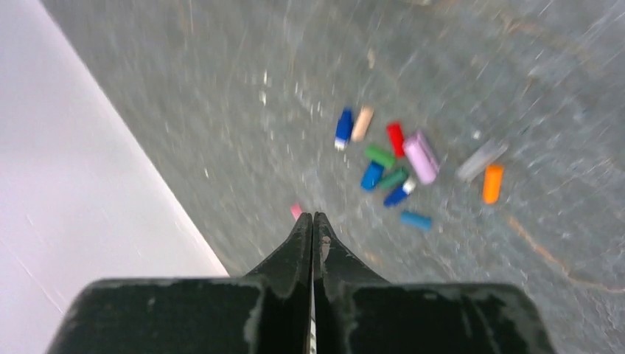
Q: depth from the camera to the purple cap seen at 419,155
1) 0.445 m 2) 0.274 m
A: 2
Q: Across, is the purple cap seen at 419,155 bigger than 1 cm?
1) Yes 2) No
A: 1
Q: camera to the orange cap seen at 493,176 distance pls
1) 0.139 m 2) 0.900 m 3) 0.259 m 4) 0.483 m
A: 3
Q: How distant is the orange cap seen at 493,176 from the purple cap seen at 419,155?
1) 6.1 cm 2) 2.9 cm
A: 1
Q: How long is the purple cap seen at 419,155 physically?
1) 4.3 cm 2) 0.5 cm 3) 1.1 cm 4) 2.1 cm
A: 1
